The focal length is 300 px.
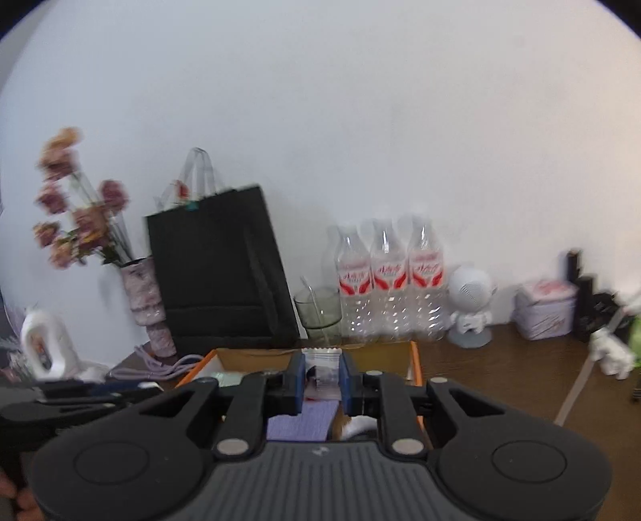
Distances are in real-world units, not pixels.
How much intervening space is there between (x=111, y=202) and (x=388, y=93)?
1.807ft

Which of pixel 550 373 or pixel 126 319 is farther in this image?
pixel 126 319

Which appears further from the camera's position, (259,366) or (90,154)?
(90,154)

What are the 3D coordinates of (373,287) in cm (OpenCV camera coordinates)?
(8.9, -0.3, 50.9)

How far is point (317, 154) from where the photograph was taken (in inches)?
19.65

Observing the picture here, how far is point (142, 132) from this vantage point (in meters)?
0.570

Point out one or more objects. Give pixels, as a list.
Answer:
- small clear plastic packet (323, 362)

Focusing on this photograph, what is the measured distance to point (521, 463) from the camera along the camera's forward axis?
0.043 metres

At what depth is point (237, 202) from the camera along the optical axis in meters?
0.452

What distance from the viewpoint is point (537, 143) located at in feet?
1.239

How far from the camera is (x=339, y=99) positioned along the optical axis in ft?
1.480

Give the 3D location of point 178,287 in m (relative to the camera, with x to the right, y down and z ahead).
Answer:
(-0.287, -0.004, 0.546)

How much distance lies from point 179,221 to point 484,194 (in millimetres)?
555

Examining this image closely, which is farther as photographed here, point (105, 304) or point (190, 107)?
point (105, 304)

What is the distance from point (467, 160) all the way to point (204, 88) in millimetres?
549

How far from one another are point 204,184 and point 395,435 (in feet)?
2.064

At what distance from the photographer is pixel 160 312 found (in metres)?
0.599

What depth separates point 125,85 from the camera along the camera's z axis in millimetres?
533
